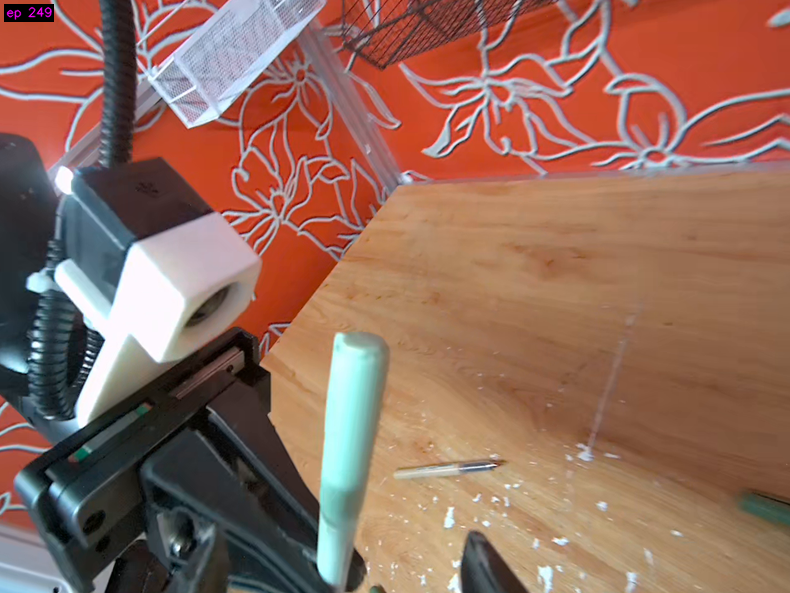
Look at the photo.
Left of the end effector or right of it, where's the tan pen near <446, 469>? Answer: Right!
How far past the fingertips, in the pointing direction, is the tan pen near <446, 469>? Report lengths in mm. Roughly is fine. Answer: Around 267 millimeters forward.
